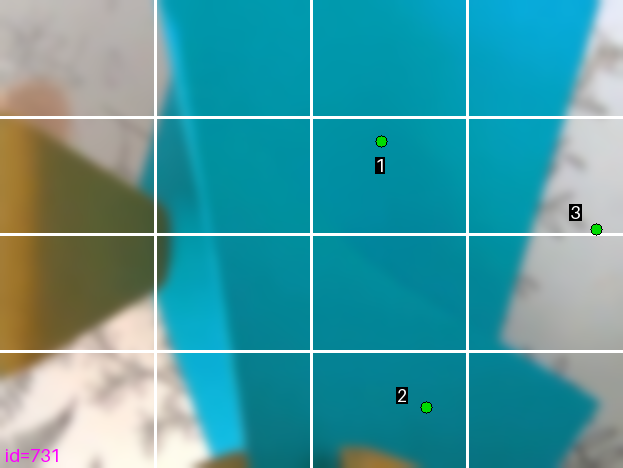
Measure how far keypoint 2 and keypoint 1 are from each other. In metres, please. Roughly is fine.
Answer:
0.05 metres.
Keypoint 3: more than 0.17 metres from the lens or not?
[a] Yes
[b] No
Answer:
b
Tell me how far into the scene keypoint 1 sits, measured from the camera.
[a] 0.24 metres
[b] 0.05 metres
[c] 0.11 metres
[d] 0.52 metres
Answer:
c
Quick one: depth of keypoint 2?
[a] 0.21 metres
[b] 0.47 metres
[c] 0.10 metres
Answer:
c
